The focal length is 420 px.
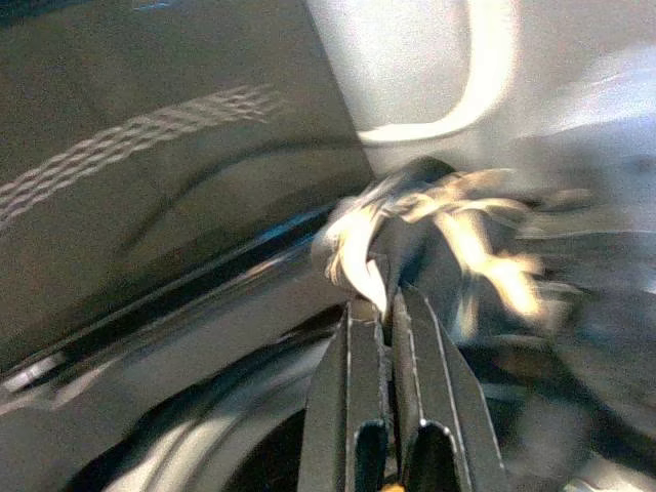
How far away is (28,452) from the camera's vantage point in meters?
0.314

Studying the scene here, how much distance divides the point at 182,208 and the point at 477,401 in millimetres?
340

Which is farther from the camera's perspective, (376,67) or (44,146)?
(376,67)

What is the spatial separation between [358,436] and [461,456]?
16 mm

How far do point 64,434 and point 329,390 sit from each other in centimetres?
36.1

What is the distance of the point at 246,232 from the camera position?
0.393 meters

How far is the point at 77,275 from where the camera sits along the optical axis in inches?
13.70

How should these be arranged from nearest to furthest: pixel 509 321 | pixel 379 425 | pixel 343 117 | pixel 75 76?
1. pixel 379 425
2. pixel 509 321
3. pixel 75 76
4. pixel 343 117

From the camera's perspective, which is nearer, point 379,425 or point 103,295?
point 379,425

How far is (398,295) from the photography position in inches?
3.72

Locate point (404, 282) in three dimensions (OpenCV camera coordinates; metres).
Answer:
(0.018, 0.009, 0.100)

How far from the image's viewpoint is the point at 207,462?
362mm

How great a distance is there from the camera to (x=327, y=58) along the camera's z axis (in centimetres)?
37.1

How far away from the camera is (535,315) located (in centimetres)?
10.8

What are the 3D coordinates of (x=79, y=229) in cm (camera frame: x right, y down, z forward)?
(-20.6, -1.4, 33.7)

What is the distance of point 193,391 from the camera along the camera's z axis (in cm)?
39.4

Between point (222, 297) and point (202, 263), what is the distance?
3.8 cm

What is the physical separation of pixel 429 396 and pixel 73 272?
14.25 inches

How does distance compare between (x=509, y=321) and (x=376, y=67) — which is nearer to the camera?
(x=509, y=321)

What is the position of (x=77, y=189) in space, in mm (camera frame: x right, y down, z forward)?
(-203, -45, 329)

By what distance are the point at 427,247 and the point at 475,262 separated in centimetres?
1.5

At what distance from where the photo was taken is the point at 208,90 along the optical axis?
1.131ft

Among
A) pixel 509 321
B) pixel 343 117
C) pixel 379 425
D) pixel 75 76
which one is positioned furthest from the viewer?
pixel 343 117
